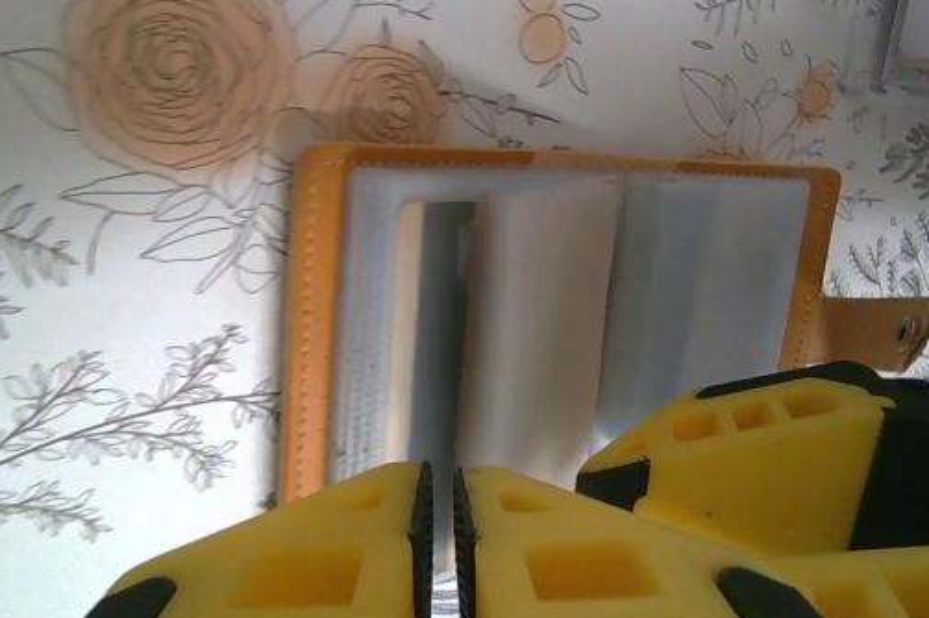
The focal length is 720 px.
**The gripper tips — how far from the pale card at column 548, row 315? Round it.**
8 centimeters

